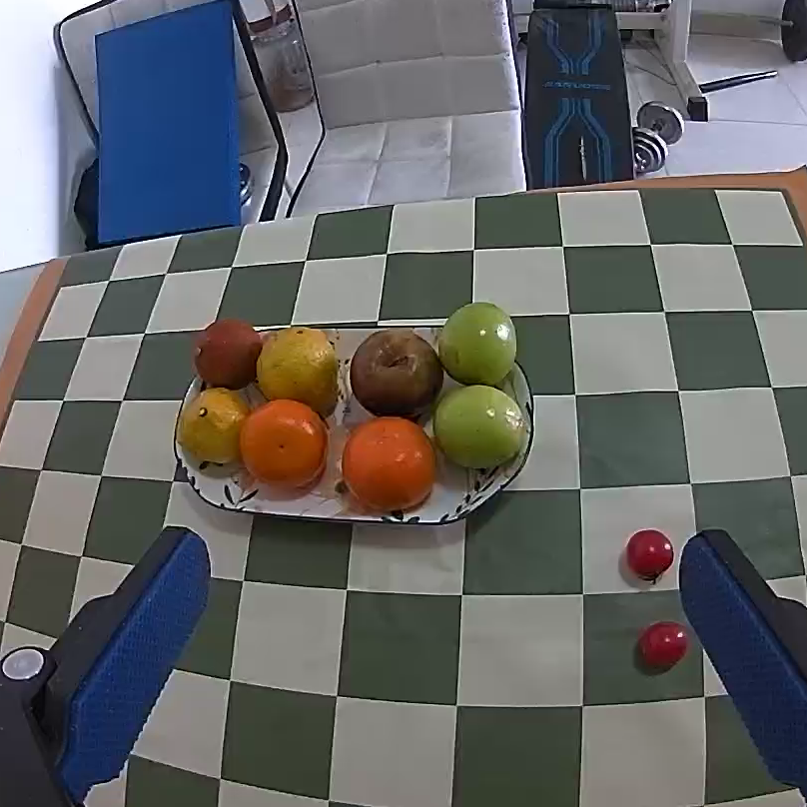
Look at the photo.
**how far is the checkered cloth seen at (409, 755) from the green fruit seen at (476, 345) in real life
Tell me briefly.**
Approximately 27.4 cm.

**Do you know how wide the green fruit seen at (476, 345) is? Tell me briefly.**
Roughly 5.2 cm.

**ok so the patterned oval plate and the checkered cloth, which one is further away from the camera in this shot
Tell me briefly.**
The patterned oval plate sits farther back.

